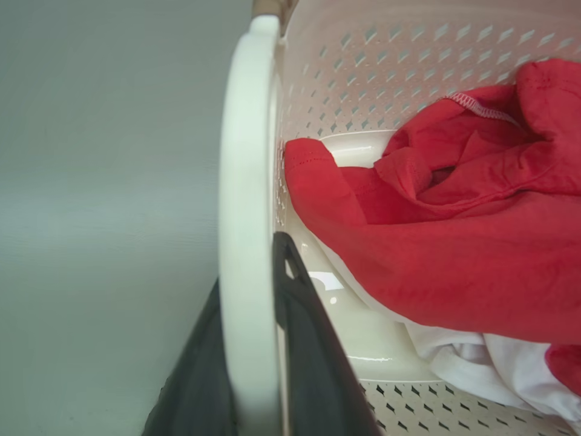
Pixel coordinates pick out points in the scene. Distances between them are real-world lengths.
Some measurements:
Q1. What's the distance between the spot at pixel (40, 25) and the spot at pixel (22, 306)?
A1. The direct distance between the spot at pixel (40, 25) and the spot at pixel (22, 306) works out to 12.0in.

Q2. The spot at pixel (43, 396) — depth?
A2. The distance between the lens and the spot at pixel (43, 396) is 9.5in.

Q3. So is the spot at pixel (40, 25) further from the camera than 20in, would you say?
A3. No

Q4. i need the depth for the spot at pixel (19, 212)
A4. In this image, the depth of the spot at pixel (19, 212) is roughly 10.0in.

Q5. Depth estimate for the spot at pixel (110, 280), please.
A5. The picture puts the spot at pixel (110, 280) at a depth of 10.3in.

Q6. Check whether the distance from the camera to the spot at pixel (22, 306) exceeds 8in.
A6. Yes

